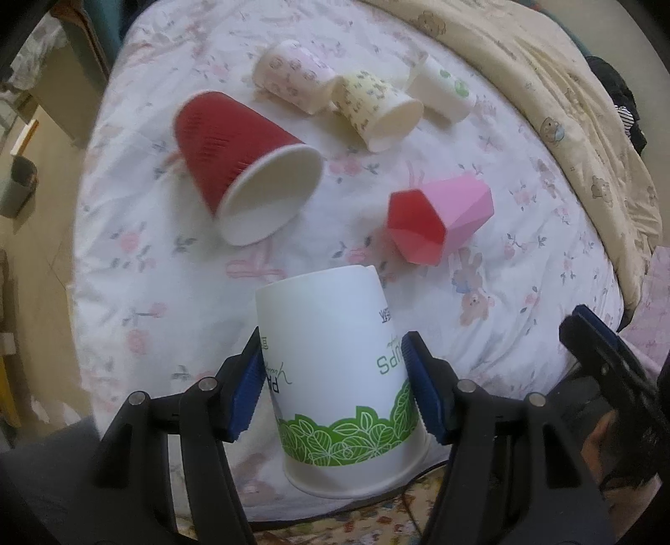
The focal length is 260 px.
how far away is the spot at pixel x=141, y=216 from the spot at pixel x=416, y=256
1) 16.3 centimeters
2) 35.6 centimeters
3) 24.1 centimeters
3)
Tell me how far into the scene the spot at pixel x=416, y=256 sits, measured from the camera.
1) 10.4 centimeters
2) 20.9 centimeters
2)
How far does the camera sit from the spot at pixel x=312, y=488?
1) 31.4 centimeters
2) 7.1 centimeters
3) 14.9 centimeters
2)
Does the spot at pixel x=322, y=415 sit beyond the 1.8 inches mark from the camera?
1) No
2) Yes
2)
